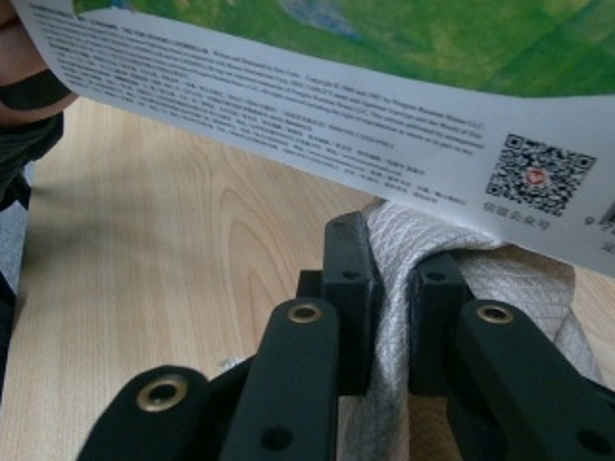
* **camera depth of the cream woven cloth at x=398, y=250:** 0.089 meters.
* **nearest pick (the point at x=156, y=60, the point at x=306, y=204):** The point at x=156, y=60.
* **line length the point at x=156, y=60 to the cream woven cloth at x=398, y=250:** 0.068 meters.
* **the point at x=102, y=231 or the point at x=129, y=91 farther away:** The point at x=102, y=231.
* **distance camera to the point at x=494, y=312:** 0.071 meters.
